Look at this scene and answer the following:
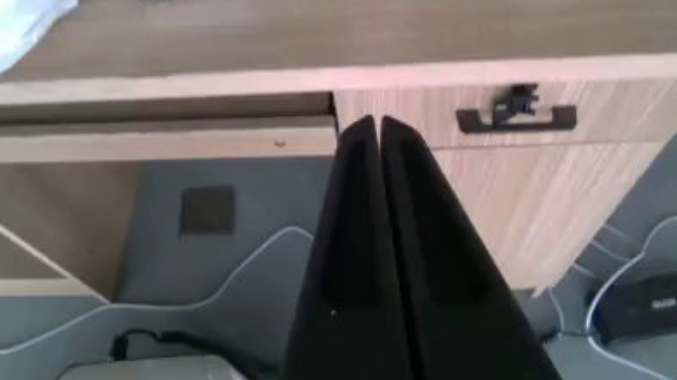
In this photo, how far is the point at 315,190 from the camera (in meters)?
1.187

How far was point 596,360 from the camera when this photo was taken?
1.066 metres

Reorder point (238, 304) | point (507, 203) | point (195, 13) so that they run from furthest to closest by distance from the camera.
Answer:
1. point (238, 304)
2. point (507, 203)
3. point (195, 13)

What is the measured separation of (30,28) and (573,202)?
582 millimetres

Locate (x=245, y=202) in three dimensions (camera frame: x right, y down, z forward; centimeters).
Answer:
(-19.5, 2.4, 118.4)

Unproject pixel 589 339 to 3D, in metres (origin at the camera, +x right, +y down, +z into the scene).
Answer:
(0.472, 0.280, 1.082)

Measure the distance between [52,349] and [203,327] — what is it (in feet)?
1.022

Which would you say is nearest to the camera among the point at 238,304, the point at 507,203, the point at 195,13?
the point at 195,13

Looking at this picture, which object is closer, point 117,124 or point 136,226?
point 117,124

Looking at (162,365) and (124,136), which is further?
(162,365)

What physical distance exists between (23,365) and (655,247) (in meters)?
1.293

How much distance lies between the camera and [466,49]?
421 millimetres

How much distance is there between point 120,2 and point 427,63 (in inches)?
10.39

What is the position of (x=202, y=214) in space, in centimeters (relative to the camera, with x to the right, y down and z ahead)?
(-28.0, 4.8, 116.1)

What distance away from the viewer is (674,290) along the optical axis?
1087mm

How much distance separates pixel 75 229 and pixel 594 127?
2.765 feet

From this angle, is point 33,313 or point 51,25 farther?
point 33,313

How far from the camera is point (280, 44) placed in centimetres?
43.5

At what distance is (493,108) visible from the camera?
0.479m

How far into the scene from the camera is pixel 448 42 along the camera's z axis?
1.394 ft

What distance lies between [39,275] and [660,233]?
123.6cm

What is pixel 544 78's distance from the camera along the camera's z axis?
431 millimetres

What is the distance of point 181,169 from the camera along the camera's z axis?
123.3cm
